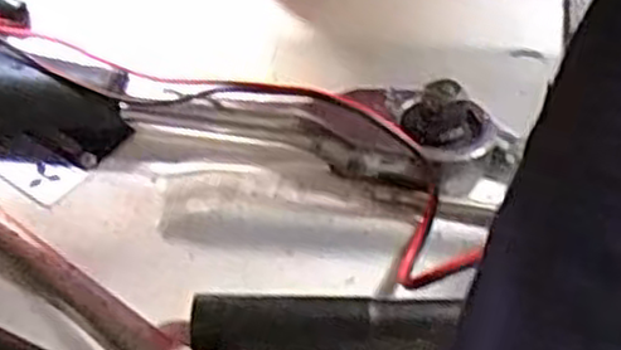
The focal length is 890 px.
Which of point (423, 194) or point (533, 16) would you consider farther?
point (533, 16)

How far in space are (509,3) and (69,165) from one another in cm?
19.0

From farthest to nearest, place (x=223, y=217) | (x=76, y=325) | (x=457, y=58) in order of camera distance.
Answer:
1. (x=457, y=58)
2. (x=223, y=217)
3. (x=76, y=325)

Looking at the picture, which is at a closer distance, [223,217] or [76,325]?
[76,325]

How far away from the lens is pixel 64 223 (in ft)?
1.062

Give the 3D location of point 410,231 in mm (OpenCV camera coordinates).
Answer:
(35, 20, 315)

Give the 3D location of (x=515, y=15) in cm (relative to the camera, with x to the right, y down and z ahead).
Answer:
(8.6, -6.6, 36.8)

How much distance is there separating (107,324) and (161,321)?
18mm

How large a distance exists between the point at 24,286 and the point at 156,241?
4.6 centimetres

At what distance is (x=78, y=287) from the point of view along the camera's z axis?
0.976 feet

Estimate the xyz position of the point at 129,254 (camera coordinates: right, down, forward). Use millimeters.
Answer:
(-63, 28, 314)

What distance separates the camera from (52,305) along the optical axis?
29.5 centimetres

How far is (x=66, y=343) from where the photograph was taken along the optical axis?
0.956 feet

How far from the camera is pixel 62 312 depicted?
294 mm

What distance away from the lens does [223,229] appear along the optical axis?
32.0 cm

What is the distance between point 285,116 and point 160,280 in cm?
7.2

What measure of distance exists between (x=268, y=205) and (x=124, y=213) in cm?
5.3

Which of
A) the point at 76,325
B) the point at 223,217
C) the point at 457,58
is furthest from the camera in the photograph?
the point at 457,58

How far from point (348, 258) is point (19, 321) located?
11.1cm

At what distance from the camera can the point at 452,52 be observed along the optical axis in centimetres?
35.7

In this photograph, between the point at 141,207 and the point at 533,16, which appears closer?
the point at 141,207

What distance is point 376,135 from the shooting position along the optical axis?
1.029 ft

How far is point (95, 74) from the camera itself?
0.338m
